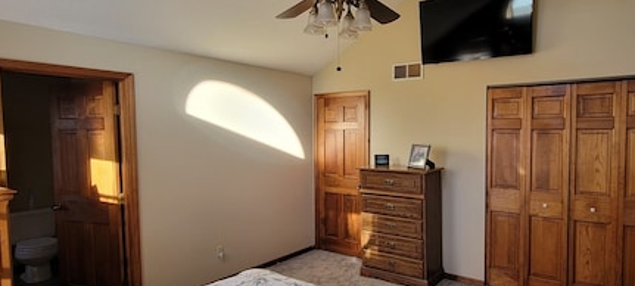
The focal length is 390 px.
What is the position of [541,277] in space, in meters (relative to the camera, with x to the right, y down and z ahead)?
(2.03, 1.22, 3.23)

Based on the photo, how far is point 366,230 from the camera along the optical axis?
395 cm

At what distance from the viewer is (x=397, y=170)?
3691 millimetres

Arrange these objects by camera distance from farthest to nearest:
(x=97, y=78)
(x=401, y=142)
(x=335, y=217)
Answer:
(x=335, y=217) → (x=401, y=142) → (x=97, y=78)

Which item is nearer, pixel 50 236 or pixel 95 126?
pixel 95 126

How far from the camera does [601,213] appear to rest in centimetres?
294

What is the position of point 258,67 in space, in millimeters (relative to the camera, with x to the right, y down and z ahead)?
(-607, -822, 4370)

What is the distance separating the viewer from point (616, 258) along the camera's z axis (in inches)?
112

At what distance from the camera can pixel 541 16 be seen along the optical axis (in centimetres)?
315

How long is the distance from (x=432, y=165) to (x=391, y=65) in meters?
1.19

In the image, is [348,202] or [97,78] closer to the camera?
[97,78]

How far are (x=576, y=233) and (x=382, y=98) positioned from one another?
2.29 metres

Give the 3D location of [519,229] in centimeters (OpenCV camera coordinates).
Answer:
(188, 80, 336)

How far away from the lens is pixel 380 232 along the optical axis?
383 centimetres

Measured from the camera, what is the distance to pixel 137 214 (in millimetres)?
3428

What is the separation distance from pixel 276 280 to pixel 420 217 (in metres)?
1.73

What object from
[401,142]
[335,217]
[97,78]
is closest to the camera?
[97,78]

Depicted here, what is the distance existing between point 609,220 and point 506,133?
110cm

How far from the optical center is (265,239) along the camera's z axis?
4.45 m

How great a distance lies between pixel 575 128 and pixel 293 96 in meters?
3.01

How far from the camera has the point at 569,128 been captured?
3058 mm

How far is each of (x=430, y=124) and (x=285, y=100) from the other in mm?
1732
